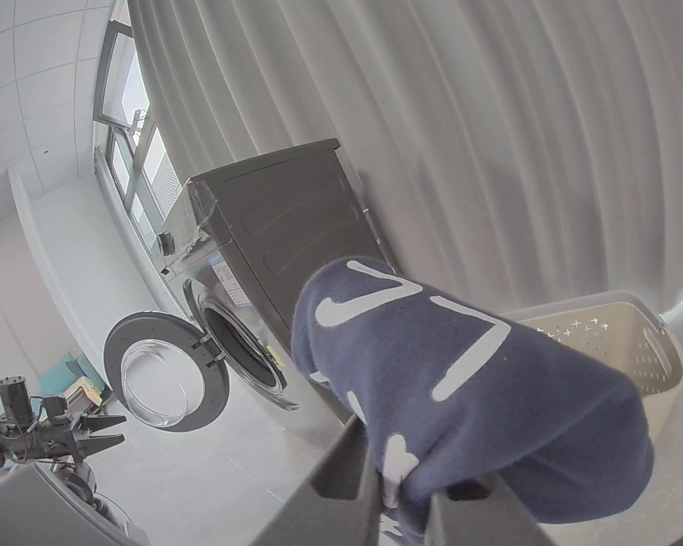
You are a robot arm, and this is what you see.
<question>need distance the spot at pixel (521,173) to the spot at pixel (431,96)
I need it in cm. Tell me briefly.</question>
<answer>My estimate is 32.7cm.</answer>
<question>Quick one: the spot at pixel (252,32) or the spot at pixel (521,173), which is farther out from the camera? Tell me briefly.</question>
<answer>The spot at pixel (252,32) lies farther out.</answer>
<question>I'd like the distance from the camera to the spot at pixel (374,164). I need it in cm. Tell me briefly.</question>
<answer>The camera is 80.4cm from the spot at pixel (374,164).</answer>
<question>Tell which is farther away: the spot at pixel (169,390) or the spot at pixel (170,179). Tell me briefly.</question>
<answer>I'd go with the spot at pixel (170,179).</answer>
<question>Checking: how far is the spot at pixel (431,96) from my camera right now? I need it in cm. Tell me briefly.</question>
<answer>I'd estimate 61.9cm.</answer>
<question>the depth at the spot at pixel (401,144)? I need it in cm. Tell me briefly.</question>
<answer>Somewhere near 75.5cm.</answer>
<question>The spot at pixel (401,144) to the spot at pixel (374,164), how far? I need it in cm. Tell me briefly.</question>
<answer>About 10.8cm, straight-line.</answer>
